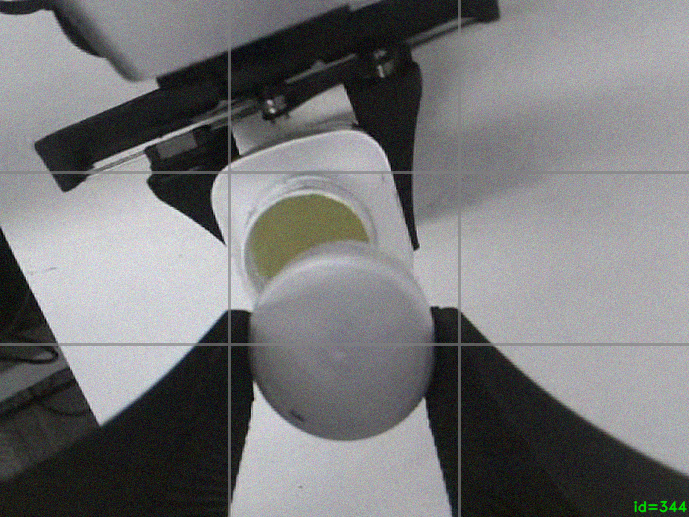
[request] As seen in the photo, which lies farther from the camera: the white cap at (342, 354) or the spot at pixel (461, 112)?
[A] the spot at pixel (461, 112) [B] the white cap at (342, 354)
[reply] [A]
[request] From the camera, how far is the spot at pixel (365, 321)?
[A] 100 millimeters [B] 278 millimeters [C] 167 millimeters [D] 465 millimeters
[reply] [A]
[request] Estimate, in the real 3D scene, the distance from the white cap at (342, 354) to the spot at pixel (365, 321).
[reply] 8 millimeters
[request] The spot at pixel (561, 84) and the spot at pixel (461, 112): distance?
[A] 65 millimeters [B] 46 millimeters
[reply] [B]
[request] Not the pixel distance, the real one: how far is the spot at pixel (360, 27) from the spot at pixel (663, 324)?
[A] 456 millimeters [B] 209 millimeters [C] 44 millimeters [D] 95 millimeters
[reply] [B]
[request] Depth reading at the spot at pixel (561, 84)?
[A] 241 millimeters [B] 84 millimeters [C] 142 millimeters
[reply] [A]
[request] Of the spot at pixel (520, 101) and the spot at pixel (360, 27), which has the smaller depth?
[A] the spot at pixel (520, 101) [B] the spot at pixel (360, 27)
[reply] [B]
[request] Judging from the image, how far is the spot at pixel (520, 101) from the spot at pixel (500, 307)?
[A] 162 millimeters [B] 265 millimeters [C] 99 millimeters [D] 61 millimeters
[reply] [C]
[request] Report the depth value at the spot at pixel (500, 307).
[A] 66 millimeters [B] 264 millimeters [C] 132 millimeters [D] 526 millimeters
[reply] [B]
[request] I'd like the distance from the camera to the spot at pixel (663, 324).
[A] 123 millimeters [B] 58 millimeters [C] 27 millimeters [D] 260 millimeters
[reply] [D]
